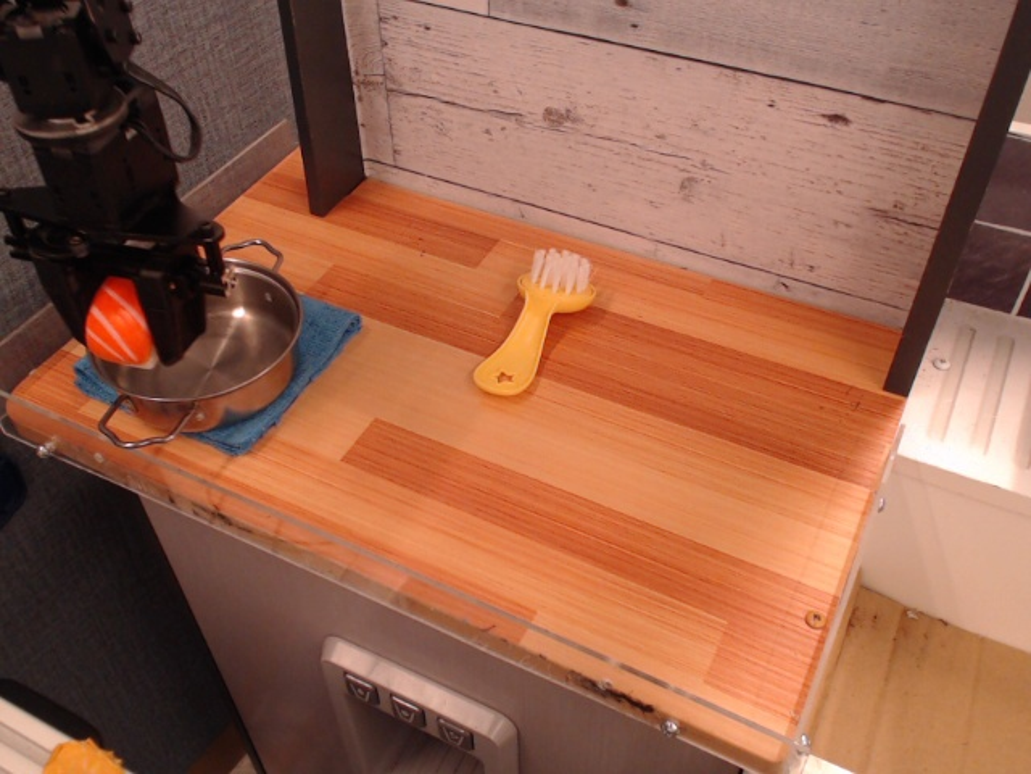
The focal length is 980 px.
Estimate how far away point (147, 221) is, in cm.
38.8
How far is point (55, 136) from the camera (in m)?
0.35
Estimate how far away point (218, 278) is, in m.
0.39
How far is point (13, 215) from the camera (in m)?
0.41
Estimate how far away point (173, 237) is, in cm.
38.0
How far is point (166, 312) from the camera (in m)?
0.40
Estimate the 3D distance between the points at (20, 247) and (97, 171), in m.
0.07
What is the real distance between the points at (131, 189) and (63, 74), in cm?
5.3
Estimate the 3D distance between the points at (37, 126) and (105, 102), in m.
0.03
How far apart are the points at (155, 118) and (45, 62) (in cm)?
5.6
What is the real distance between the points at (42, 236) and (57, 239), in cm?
0.6
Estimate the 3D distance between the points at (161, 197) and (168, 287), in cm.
4.0
